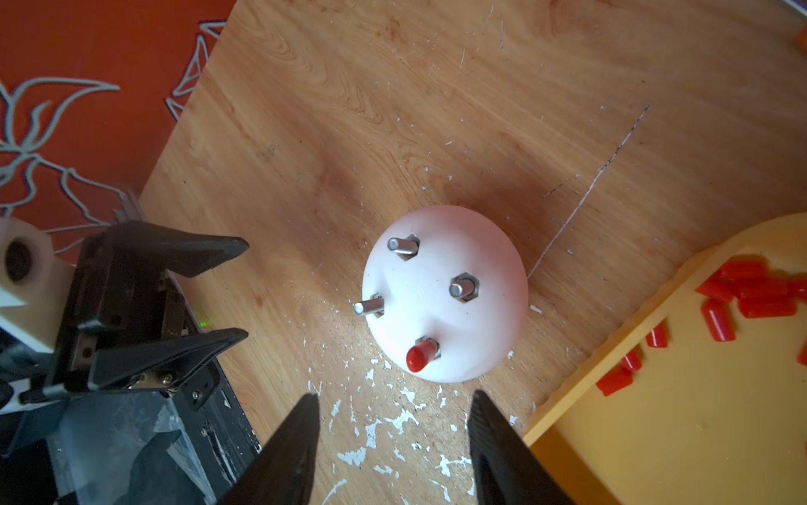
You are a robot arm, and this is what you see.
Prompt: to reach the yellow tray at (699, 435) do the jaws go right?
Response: yes

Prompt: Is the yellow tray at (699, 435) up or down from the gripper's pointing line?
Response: down

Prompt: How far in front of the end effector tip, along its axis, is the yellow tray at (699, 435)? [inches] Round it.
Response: approx. 2 in

